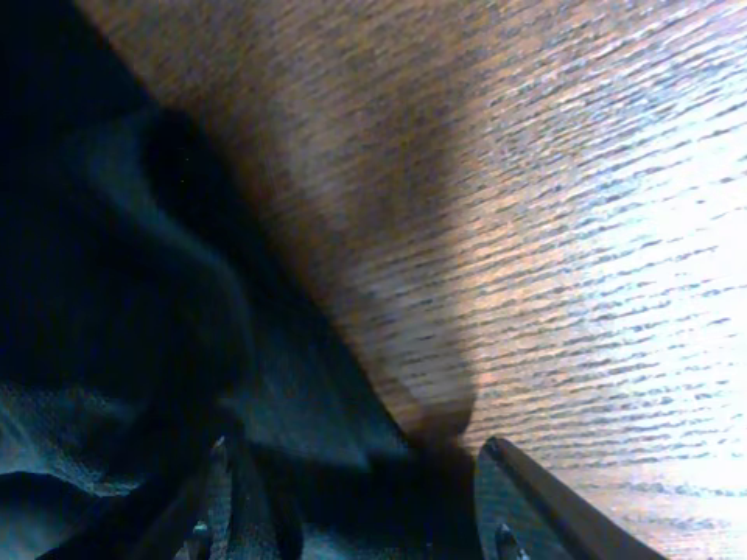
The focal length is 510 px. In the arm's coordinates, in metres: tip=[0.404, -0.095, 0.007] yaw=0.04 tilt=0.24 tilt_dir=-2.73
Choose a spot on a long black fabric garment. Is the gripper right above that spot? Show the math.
Long black fabric garment: pixel (89, 321)
Going straight down, the gripper lands at: (367, 409)
Gap right in the image ≈ -0.055 m
Gap up in the image ≈ 0.020 m
Image right, in the arm's axes = (cos(yaw), sin(yaw)) = (cos(0.04), sin(0.04)) = (0.999, 0.040)
Image up, in the arm's axes = (-sin(yaw), cos(yaw)) = (-0.040, 0.999)
Move = gap right × image right + gap up × image up = -0.055 × (0.999, 0.040) + 0.020 × (-0.040, 0.999) = (-0.056, 0.018) m
Goal = tip + move = (0.404, -0.095) + (-0.056, 0.018) = (0.348, -0.077) m
Length of the move = √((-0.056)² + 0.018²) = 0.059 m
Lined up (within 0.02 m)? 0.059 ≥ 0.02, so no
